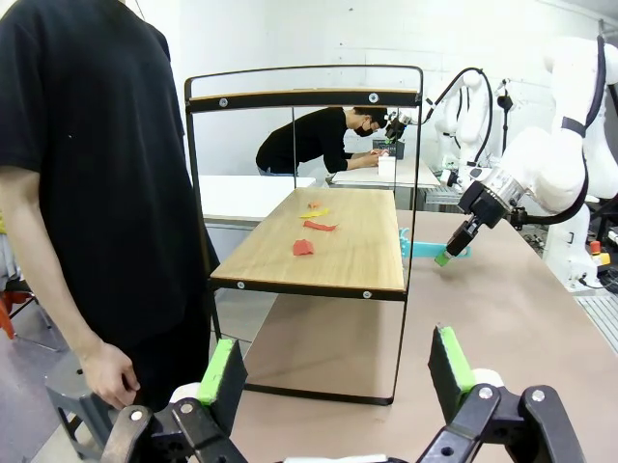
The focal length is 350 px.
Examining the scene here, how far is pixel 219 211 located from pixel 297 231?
726 millimetres

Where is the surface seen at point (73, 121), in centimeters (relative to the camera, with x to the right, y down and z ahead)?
(-29.8, -14.6, 35.4)

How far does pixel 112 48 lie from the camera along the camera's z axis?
0.393m

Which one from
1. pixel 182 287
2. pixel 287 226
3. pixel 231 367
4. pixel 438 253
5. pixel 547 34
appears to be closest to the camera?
pixel 231 367

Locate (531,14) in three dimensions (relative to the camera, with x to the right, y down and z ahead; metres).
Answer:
(2.328, -2.329, 2.588)

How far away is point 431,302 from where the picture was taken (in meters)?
0.585

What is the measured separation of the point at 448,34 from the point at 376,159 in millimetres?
1957

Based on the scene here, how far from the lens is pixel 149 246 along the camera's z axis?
48.8cm

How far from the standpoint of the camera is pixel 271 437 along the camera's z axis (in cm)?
33.6

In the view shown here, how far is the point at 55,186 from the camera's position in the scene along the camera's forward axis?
36.0 cm

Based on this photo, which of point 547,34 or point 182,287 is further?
point 547,34

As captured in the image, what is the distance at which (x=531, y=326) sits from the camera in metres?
0.496

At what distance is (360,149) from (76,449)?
3318mm

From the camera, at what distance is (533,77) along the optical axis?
282.3 cm

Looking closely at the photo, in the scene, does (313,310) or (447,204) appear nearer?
(313,310)

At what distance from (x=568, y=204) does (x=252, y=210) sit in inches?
35.49

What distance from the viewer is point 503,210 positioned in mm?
605

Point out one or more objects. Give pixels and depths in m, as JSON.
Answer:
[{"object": "person", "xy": [92, 155], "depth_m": 0.387}]
